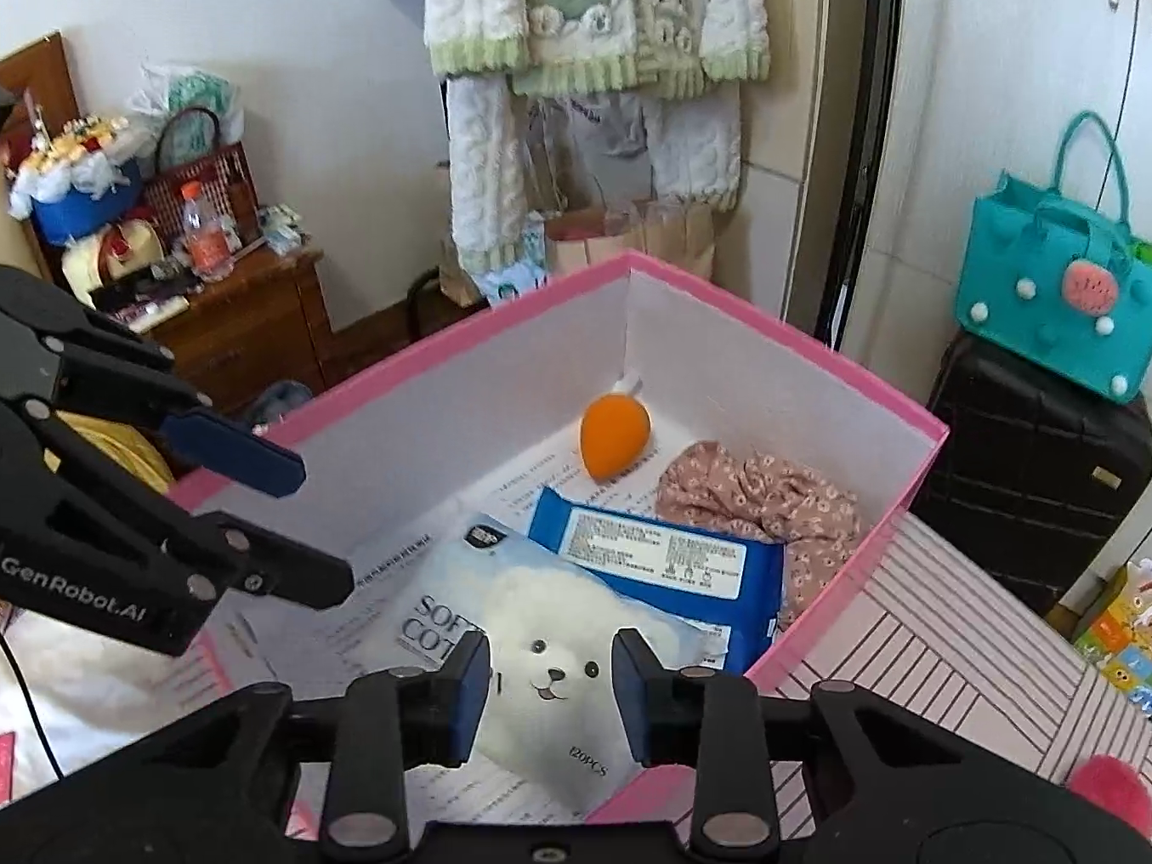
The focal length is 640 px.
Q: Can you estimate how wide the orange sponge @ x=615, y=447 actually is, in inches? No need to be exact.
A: Approx. 2 in.
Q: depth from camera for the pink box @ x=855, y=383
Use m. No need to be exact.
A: Approx. 0.27 m.
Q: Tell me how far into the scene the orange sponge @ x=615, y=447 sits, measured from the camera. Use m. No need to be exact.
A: Approx. 0.35 m.
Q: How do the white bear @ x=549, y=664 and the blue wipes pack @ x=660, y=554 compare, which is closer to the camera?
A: The white bear.
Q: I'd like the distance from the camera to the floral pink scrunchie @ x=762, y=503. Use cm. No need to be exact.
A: Approx. 31 cm.
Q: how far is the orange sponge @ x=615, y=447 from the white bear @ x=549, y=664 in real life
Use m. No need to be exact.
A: Approx. 0.14 m.
